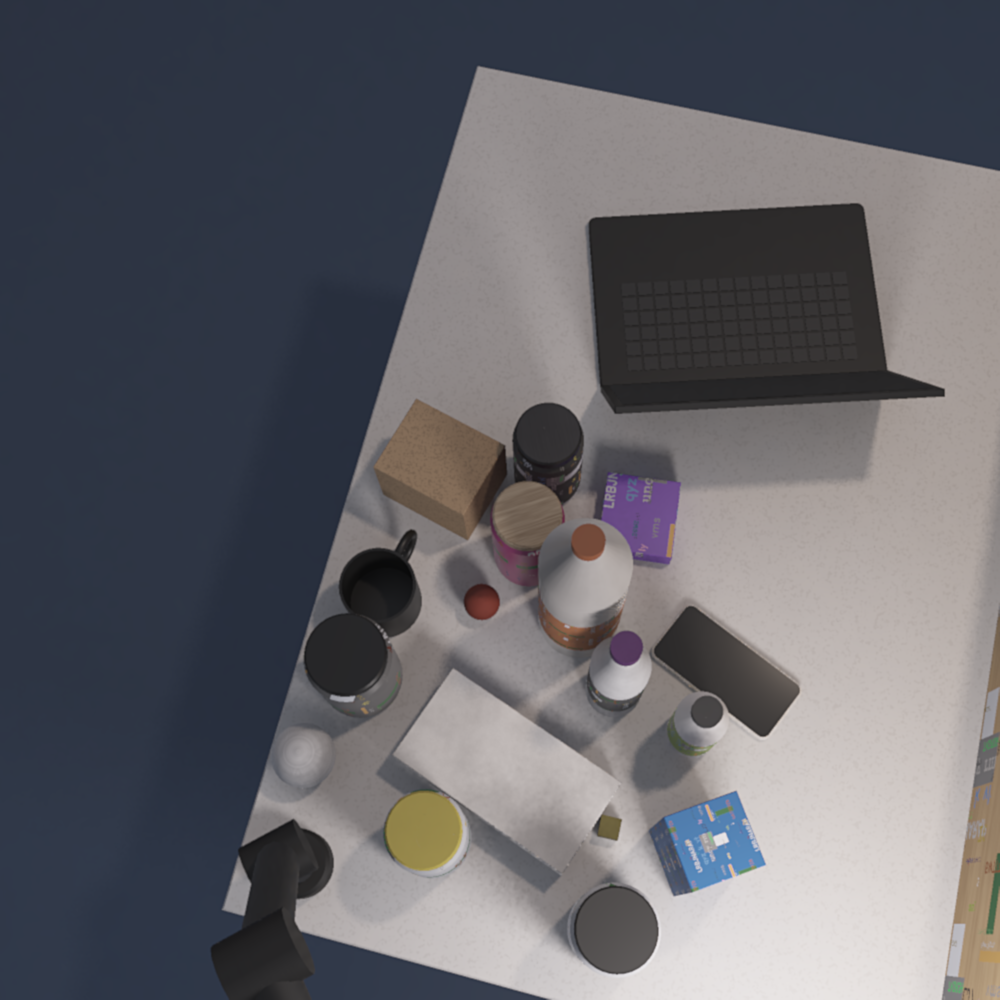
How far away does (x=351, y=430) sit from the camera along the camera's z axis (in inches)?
94.10

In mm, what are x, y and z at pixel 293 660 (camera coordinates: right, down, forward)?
(-351, 273, 2266)

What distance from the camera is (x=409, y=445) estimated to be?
55.99 inches

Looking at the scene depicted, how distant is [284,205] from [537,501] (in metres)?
1.390

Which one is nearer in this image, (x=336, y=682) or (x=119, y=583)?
(x=336, y=682)

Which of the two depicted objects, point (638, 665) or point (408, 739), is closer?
point (638, 665)

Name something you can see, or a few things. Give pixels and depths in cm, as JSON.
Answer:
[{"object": "cube", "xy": [609, 827], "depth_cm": 137.0}, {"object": "bottle", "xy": [618, 674], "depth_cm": 126.3}]

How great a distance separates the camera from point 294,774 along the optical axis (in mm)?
1360

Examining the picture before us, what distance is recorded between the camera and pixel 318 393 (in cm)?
241.4

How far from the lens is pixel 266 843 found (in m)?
1.250

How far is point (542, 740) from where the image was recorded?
137.3cm

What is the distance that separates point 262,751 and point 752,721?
3.482 ft

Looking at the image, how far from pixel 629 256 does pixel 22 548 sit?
1.304 m

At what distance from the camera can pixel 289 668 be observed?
226.2 cm

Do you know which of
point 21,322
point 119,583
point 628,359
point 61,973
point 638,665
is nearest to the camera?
point 638,665

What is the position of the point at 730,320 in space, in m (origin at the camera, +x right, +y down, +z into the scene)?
(0.268, -0.208, 1.550)

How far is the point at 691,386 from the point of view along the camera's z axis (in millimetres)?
1464

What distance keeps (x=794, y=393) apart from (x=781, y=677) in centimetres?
30.7
